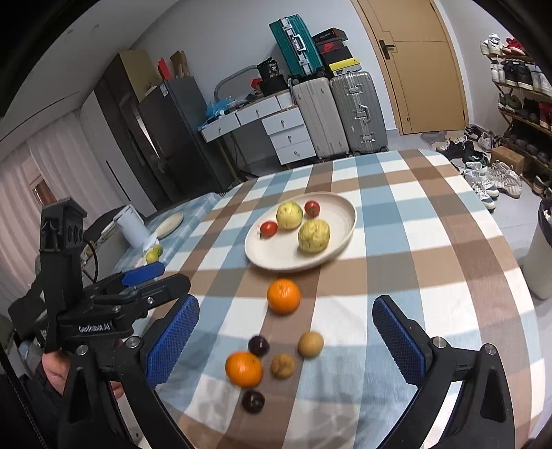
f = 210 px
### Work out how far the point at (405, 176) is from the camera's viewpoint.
48.4 cm

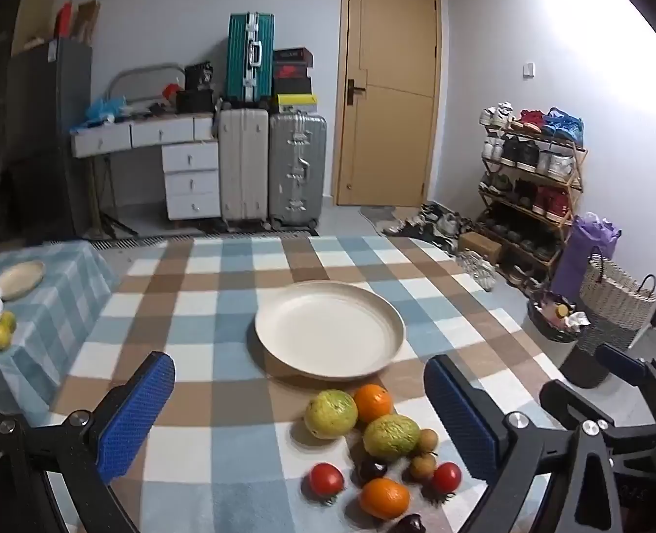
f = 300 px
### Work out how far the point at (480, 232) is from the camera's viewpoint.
242.3 cm

